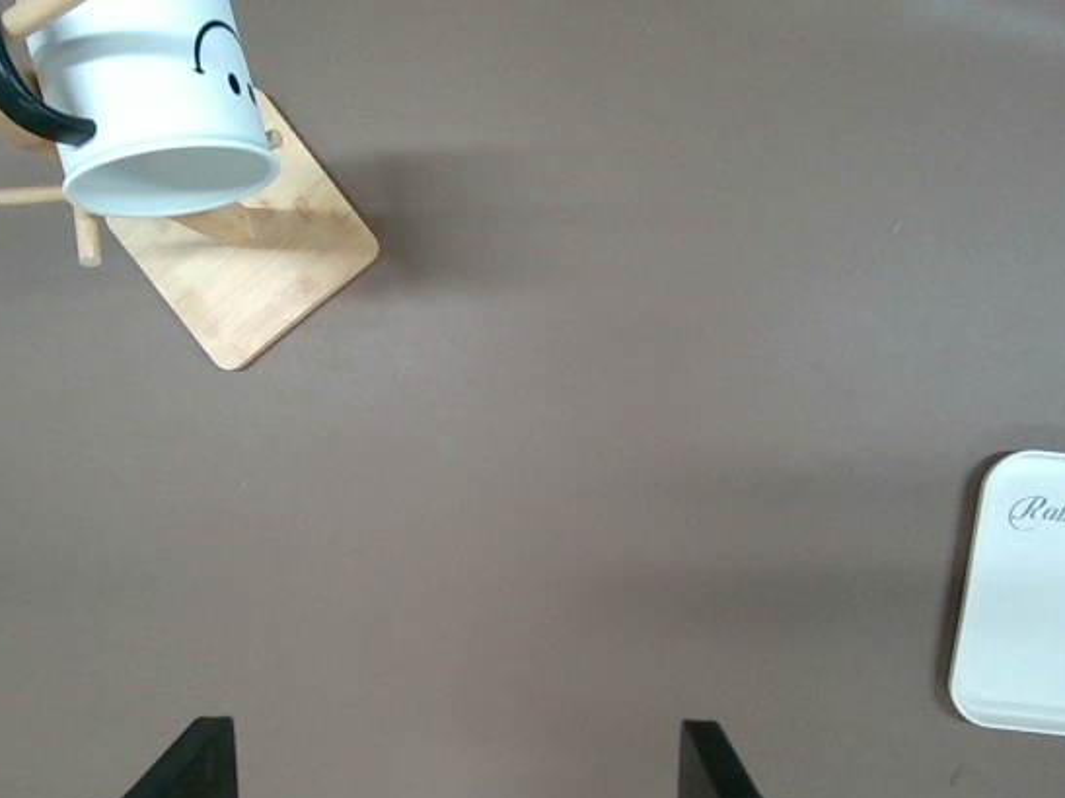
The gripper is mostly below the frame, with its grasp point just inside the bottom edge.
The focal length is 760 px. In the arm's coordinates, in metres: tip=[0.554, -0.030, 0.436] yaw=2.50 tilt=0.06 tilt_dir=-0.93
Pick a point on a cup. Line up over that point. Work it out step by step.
Cup: pixel (150, 115)
Going straight down, the gripper lands at: (522, 513)
Error right in the image ~ -0.134 m
Error up in the image ~ 0.197 m
Image right, in the arm's axes = (cos(yaw), sin(yaw)) = (cos(2.50), sin(2.50)) = (-0.801, 0.598)
Image up, in the arm's axes = (-sin(yaw), cos(yaw)) = (-0.598, -0.801)
Move = error right * image right + error up * image up = -0.134 * (-0.801, 0.598) + 0.197 * (-0.598, -0.801) = (-0.010, -0.238) m
Target = tip + move = (0.554, -0.030) + (-0.010, -0.238) = (0.544, -0.268) m
Distance to move = sqrt((-0.010)**2 + (-0.238)**2) = 0.238 m
Lined up already (within 0.02 m)? 0.238 >= 0.02, so no
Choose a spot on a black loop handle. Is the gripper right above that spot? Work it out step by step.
Black loop handle: pixel (2, 82)
Going straight down, the gripper lands at: (522, 513)
Error right in the image ~ -0.177 m
Error up in the image ~ 0.200 m
Image right, in the arm's axes = (cos(yaw), sin(yaw)) = (cos(2.50), sin(2.50)) = (-0.801, 0.598)
Image up, in the arm's axes = (-sin(yaw), cos(yaw)) = (-0.598, -0.801)
Move = error right * image right + error up * image up = -0.177 * (-0.801, 0.598) + 0.200 * (-0.598, -0.801) = (0.022, -0.266) m
Target = tip + move = (0.554, -0.030) + (0.022, -0.266) = (0.576, -0.296) m
Distance to move = sqrt(0.022**2 + (-0.266)**2) = 0.267 m
Lined up (within 0.02 m)? 0.267 >= 0.02, so no
